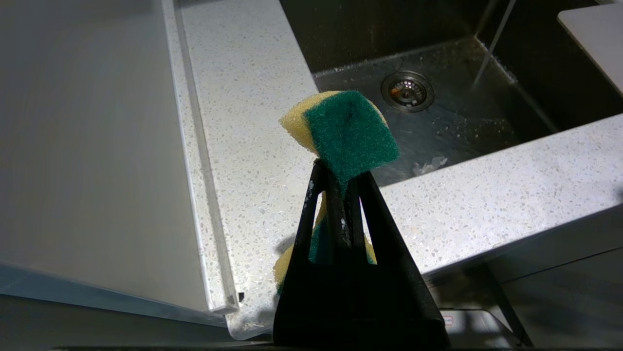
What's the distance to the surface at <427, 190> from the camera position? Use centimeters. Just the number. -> 32.8
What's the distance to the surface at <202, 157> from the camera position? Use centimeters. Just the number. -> 31.4
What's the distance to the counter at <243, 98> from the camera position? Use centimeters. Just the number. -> 37.5
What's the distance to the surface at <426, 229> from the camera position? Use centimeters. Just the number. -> 30.9
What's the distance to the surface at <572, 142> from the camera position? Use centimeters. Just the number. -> 36.5
